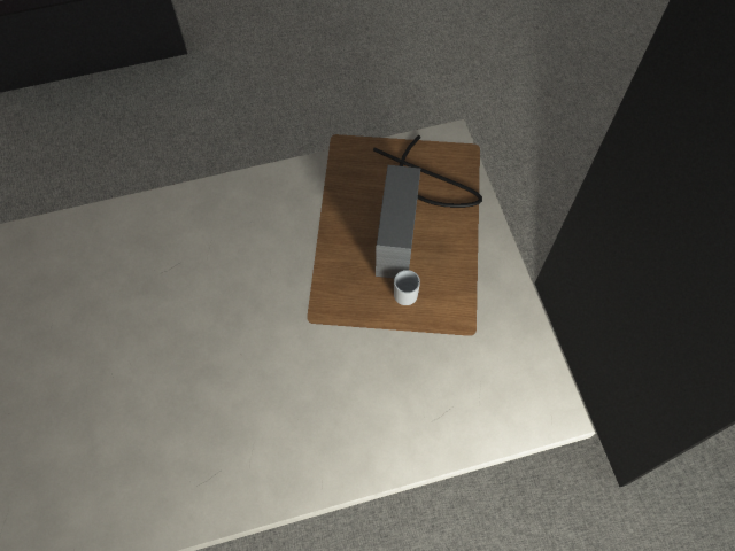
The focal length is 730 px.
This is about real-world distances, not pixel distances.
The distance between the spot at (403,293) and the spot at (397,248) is 3 inches.
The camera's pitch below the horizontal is 64°.
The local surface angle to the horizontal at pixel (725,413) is 90°.
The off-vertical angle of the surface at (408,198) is 90°.
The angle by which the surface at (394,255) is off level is 90°.
